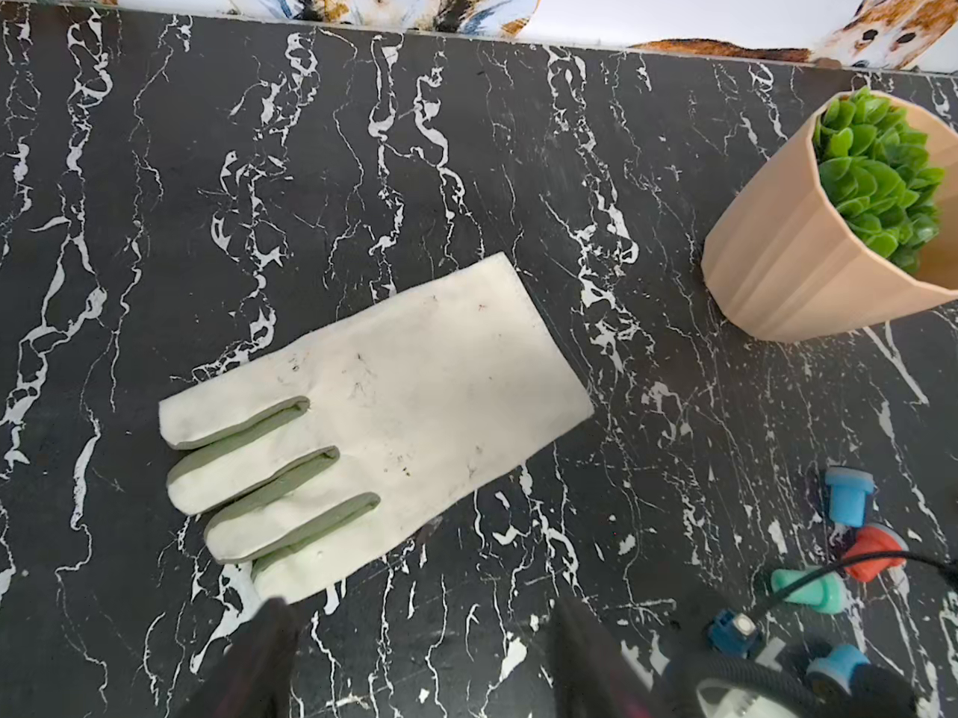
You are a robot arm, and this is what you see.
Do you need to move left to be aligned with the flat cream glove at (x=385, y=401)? Yes
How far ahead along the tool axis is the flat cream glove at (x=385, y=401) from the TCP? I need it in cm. 20.7cm in the pointing direction.
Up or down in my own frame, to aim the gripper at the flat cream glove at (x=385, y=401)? It's down.
